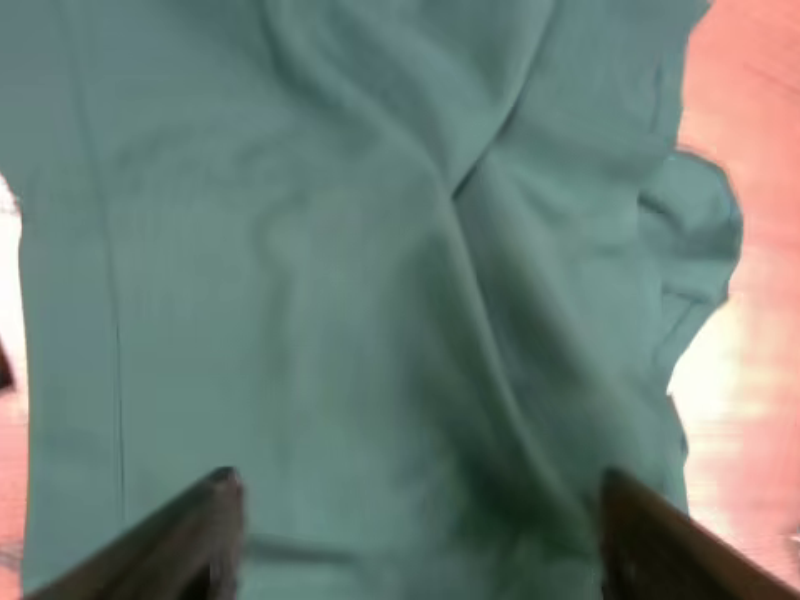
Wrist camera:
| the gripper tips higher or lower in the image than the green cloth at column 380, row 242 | lower |
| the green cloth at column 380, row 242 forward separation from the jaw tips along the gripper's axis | 242mm |
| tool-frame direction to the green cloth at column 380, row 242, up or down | down |
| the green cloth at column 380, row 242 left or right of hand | left |
